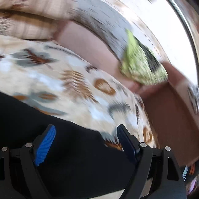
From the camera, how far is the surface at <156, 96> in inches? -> 30.4
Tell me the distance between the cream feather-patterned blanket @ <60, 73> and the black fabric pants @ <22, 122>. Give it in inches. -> 7.8
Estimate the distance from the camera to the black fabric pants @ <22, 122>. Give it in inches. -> 3.9
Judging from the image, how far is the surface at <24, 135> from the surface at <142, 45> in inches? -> 32.7
